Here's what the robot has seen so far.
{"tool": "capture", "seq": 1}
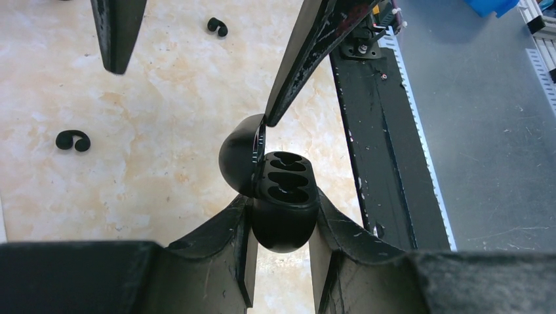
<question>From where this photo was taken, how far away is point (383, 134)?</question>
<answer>Roughly 398mm.</answer>
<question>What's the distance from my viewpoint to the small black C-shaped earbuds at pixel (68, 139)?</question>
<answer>Roughly 265mm.</answer>
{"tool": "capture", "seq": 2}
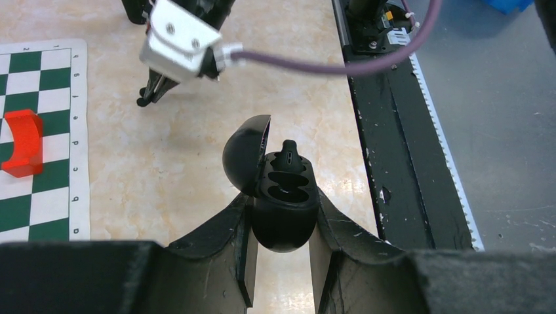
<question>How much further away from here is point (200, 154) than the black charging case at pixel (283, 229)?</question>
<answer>Roughly 270mm.</answer>
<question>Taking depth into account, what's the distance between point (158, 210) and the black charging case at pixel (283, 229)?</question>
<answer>Roughly 274mm.</answer>
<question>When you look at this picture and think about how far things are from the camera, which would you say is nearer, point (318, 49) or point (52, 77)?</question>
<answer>Point (52, 77).</answer>
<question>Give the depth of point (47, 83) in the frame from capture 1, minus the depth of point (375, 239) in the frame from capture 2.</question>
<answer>203mm.</answer>
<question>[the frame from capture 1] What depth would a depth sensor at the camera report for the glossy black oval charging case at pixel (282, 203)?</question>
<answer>Roughly 92mm.</answer>
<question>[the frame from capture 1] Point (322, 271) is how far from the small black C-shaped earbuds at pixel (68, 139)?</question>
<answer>Roughly 286mm.</answer>
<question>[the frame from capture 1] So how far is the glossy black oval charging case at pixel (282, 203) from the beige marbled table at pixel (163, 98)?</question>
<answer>Roughly 273mm.</answer>
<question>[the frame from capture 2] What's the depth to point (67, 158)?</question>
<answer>Roughly 336mm.</answer>
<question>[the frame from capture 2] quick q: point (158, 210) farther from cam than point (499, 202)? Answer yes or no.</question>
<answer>No.</answer>
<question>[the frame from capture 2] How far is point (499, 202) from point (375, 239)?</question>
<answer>Roughly 407mm.</answer>
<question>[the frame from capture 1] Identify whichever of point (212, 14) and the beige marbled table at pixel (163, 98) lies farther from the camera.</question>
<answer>Point (212, 14).</answer>
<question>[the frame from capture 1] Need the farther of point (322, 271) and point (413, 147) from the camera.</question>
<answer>Point (413, 147).</answer>
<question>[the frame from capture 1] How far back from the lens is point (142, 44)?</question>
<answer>Roughly 329mm.</answer>
